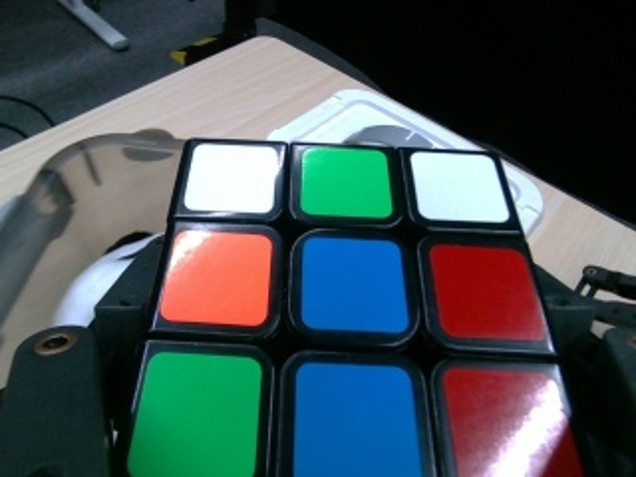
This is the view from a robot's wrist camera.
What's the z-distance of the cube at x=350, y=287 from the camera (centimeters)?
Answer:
7.5 cm.
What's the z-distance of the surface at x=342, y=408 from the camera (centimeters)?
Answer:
6.4 cm.
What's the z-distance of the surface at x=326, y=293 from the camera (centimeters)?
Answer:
7.4 cm.
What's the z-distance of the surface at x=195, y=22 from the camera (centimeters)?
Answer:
185.8 cm.
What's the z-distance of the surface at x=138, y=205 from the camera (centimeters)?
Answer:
24.8 cm.
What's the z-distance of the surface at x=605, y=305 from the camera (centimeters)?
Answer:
28.9 cm.
